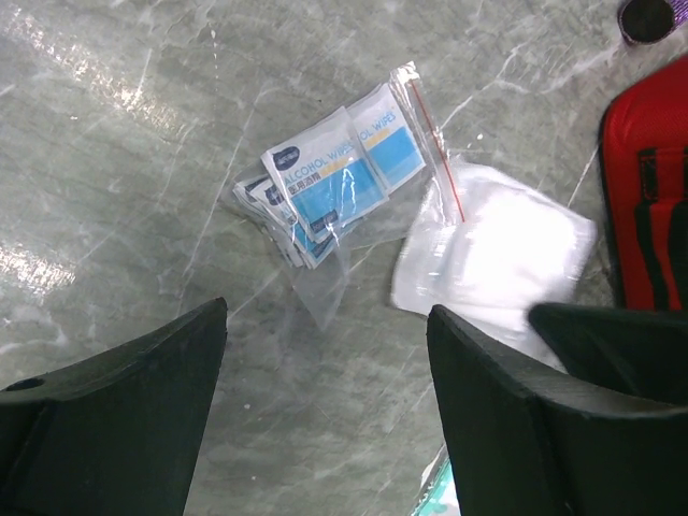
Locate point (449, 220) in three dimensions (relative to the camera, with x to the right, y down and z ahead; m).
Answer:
(0.061, -0.023, 0.239)

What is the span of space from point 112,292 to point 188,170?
64 mm

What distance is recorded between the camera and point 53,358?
180 millimetres

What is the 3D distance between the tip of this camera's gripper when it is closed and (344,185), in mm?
80

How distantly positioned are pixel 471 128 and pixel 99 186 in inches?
8.05

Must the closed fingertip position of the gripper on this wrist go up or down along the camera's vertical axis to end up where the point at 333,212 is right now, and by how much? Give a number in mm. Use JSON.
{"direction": "up", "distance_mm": 41}

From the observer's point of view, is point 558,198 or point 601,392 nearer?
point 601,392

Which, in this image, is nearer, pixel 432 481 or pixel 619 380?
pixel 619 380

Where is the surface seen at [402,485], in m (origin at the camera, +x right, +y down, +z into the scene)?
(0.041, 0.153, 0.284)

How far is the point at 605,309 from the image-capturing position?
222 millimetres

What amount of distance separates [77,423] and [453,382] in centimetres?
8.8

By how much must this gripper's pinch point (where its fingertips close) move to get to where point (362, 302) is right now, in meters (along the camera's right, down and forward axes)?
(0.018, 0.007, 0.095)

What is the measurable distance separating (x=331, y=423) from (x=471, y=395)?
0.168m

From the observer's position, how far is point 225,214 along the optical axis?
20.1cm

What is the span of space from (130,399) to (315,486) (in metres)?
0.203

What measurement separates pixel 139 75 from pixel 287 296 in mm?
121

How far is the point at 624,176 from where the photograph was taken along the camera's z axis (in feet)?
0.978

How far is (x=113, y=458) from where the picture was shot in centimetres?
7.7

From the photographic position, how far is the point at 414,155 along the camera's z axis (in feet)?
0.772

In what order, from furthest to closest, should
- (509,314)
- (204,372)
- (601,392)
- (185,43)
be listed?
(509,314)
(185,43)
(204,372)
(601,392)

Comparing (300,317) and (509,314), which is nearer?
(300,317)

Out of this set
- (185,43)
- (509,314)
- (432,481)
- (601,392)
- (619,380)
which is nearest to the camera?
(601,392)

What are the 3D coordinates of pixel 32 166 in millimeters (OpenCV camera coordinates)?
(-122, -37, 165)

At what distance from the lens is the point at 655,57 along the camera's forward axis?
324 millimetres

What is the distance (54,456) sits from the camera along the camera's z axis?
0.062 m

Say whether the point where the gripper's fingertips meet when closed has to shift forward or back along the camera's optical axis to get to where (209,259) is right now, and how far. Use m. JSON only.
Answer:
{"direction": "forward", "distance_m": 0.052}

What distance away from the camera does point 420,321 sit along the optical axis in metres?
0.266
